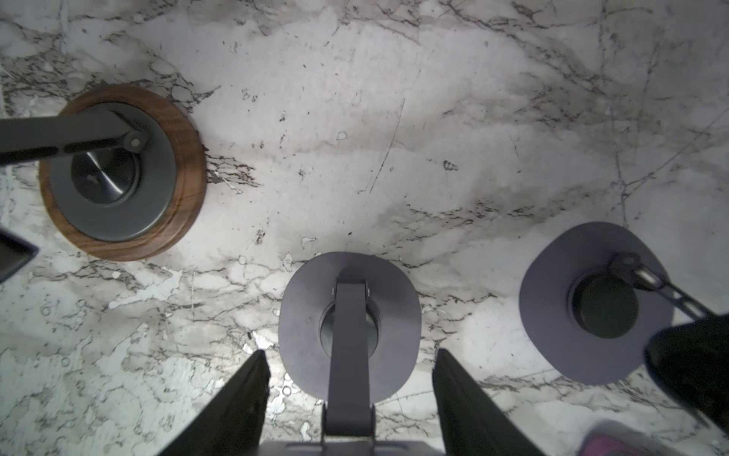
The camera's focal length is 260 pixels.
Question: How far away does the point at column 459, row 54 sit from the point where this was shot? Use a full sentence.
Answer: The point at column 459, row 54 is at a depth of 15 cm.

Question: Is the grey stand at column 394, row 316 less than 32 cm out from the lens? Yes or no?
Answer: Yes

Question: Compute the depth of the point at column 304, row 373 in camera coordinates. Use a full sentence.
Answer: The distance from the camera to the point at column 304, row 373 is 15 cm.

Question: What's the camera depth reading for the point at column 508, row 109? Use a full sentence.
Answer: The point at column 508, row 109 appears at a camera distance of 15 cm.

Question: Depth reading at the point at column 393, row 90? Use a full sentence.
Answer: The estimated depth of the point at column 393, row 90 from the camera is 15 cm.

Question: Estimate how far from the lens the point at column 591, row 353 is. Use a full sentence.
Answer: Looking through the camera, the point at column 591, row 353 is about 15 cm away.

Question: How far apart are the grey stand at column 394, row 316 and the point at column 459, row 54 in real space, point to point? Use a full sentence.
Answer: The estimated distance from the point at column 459, row 54 to the grey stand at column 394, row 316 is 15 cm.

